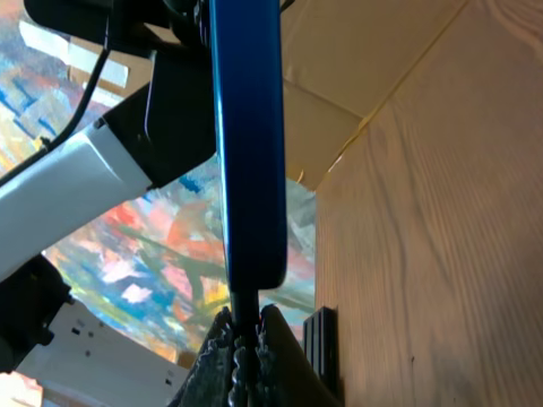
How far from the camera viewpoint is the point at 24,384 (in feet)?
8.078

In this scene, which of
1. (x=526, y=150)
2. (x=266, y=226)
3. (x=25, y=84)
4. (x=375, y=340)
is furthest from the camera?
(x=25, y=84)

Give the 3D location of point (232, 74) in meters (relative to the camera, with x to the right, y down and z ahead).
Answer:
(-0.008, -0.026, 0.072)

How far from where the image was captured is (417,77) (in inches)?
25.46

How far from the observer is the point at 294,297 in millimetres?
1207

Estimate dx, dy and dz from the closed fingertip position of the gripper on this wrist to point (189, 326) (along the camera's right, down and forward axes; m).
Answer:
(-0.322, 0.459, 1.358)

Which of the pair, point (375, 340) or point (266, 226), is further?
point (375, 340)

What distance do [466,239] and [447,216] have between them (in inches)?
1.80

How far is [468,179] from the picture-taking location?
0.435 m

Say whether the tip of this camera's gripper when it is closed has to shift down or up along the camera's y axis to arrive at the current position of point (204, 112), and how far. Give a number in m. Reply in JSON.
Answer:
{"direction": "up", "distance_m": 0.083}

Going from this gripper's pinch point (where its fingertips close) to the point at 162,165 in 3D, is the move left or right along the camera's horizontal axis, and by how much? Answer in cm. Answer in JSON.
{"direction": "left", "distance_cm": 5.8}

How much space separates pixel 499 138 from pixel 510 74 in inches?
3.44

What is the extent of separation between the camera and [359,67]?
0.695 meters

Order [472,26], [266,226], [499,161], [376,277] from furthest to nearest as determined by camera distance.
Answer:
[472,26] → [376,277] → [499,161] → [266,226]

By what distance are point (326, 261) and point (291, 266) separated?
440mm

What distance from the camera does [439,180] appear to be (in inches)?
18.97

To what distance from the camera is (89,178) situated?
0.231 meters

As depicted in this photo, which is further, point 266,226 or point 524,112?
point 524,112

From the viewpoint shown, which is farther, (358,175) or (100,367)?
(358,175)

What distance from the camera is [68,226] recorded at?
25.5 centimetres

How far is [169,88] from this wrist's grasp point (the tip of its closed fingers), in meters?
0.139

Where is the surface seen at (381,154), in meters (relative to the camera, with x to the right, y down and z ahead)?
(0.188, -0.085, 0.652)

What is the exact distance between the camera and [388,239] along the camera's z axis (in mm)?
529

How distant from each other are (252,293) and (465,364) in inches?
13.21

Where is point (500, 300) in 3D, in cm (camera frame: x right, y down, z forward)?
(19.8, 8.4, 33.7)

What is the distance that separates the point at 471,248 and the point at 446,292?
0.052 metres

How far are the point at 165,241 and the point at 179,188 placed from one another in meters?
0.240
